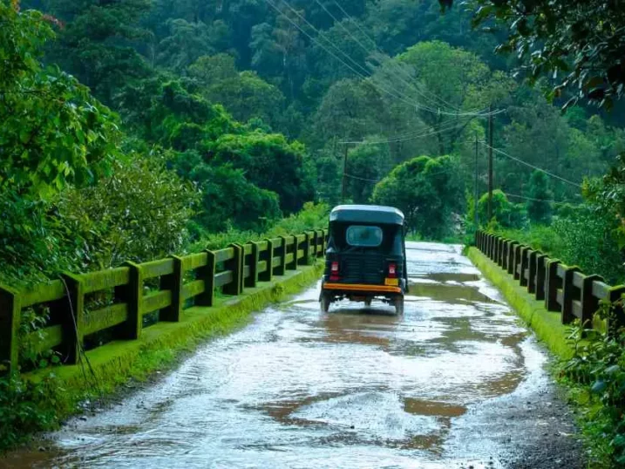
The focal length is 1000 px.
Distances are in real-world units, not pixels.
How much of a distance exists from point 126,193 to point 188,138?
128 ft

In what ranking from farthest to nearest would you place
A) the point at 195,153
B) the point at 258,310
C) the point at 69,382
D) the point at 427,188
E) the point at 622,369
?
the point at 427,188, the point at 195,153, the point at 258,310, the point at 69,382, the point at 622,369

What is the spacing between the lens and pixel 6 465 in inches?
270

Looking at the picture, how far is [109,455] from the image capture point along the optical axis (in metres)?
7.21

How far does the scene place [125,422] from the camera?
8.39 m

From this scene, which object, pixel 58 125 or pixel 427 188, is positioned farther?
pixel 427 188

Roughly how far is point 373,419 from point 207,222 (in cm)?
4339

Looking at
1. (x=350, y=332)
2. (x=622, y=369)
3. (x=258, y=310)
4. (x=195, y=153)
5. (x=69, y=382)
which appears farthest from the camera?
(x=195, y=153)

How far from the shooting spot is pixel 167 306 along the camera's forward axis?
1330cm

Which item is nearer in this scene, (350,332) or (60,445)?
(60,445)

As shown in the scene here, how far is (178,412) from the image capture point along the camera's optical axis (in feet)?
28.9

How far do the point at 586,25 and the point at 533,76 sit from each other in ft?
2.13

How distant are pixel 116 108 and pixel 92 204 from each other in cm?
4192

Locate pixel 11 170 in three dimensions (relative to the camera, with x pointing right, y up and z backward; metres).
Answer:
(-2.35, 0.50, -7.99)

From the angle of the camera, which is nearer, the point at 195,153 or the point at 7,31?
the point at 7,31

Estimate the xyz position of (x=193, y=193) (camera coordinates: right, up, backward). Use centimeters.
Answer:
(-228, 78, -1950)

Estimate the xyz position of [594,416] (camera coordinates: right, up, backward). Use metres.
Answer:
(2.31, -1.49, -8.12)

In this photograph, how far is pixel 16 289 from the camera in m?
8.00

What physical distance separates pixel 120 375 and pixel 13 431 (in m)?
2.71

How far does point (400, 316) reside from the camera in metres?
18.1

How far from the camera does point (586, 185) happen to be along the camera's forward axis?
9.91 metres

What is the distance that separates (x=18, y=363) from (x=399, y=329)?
8.38 metres

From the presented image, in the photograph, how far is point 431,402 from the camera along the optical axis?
31.0ft
